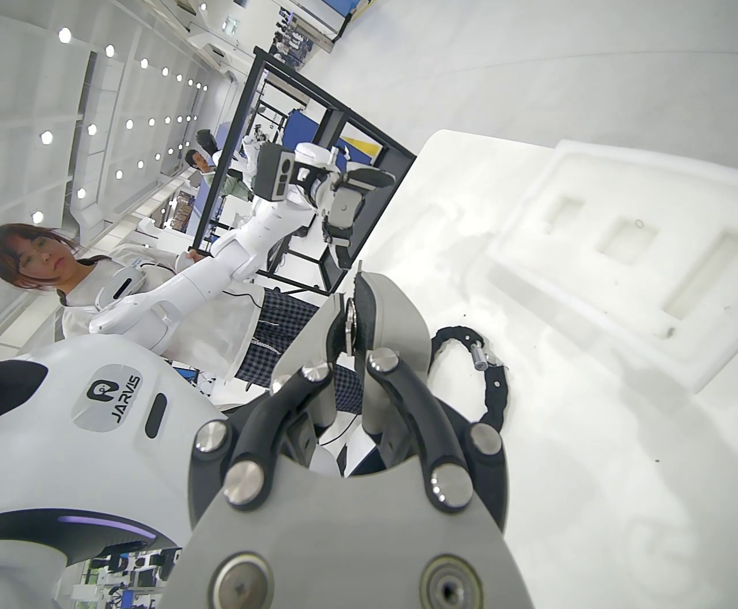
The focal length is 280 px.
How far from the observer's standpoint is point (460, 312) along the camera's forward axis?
51.0 centimetres

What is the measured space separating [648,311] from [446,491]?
0.354 metres

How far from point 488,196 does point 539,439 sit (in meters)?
0.423

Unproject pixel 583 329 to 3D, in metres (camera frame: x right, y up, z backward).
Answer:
(0.290, -0.051, -0.337)

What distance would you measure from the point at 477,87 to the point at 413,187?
4.089 ft

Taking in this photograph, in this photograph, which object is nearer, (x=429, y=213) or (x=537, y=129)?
(x=429, y=213)

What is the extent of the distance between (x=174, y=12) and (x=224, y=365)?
7620mm

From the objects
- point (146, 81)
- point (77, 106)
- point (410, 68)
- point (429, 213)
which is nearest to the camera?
point (429, 213)

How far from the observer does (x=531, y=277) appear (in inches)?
14.64

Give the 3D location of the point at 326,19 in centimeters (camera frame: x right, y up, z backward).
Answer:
(-43.7, 393.4, -382.0)

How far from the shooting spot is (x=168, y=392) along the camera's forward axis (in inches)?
16.27

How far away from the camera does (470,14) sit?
1.761 metres

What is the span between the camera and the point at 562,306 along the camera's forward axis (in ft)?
1.202

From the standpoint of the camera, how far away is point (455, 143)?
656mm

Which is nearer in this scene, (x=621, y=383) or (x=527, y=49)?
(x=621, y=383)

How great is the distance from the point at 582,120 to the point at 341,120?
2.961 ft

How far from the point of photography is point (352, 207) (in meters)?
0.394

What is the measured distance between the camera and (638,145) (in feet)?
2.579

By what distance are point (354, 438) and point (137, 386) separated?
0.793m

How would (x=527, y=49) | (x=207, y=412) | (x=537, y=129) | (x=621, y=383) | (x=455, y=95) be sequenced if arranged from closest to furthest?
1. (x=621, y=383)
2. (x=207, y=412)
3. (x=537, y=129)
4. (x=527, y=49)
5. (x=455, y=95)

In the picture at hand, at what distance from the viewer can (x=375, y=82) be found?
280.5 cm

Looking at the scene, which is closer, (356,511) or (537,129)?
(356,511)

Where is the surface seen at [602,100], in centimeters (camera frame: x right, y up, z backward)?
(89.8, 68.9, -91.1)
